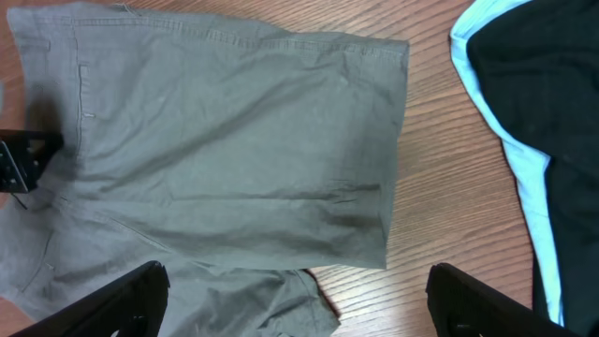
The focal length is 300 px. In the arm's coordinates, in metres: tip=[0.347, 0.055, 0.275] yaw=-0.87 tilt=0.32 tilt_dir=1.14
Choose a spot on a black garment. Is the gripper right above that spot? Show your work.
Black garment: at (533, 51)
Spot straight below the gripper: (329, 163)
Gap right in the picture ~ 0.204 m
Gap up in the picture ~ 0.124 m
Picture right, in the arm's axes = (cos(yaw), sin(yaw)) = (cos(-0.87), sin(-0.87)) = (0.645, -0.764)
Picture up, in the arm's axes = (-sin(yaw), cos(yaw)) = (0.764, 0.645)
Move = gap right * picture right + gap up * picture up = 0.204 * (0.645, -0.764) + 0.124 * (0.764, 0.645) = (0.226, -0.076) m
New position = tip + move = (0.347, 0.055) + (0.226, -0.076) = (0.573, -0.021) m
Length of the move = sqrt(0.226**2 + (-0.076)**2) = 0.238 m
Lined up (within 0.02 m)? 0.238 >= 0.02, so no
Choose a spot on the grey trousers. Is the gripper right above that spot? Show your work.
Grey trousers: at (227, 116)
Spot straight below the gripper: (329, 163)
Gap right in the picture ~ -0.130 m
Gap up in the picture ~ 0.056 m
Picture right, in the arm's axes = (cos(yaw), sin(yaw)) = (cos(-0.87), sin(-0.87)) = (0.645, -0.764)
Picture up, in the arm's axes = (-sin(yaw), cos(yaw)) = (0.764, 0.645)
Move = gap right * picture right + gap up * picture up = -0.130 * (0.645, -0.764) + 0.056 * (0.764, 0.645) = (-0.041, 0.135) m
New position = tip + move = (0.347, 0.055) + (-0.041, 0.135) = (0.306, 0.190) m
Length of the move = sqrt((-0.041)**2 + 0.135**2) = 0.141 m
Lined up (within 0.02 m)? 0.141 >= 0.02, so no
